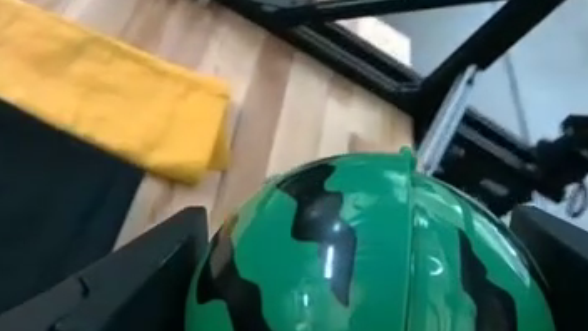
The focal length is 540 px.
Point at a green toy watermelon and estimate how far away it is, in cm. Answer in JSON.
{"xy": [371, 328], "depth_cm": 7.0}
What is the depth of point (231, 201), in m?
0.49
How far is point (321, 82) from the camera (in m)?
0.68
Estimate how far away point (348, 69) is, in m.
0.71
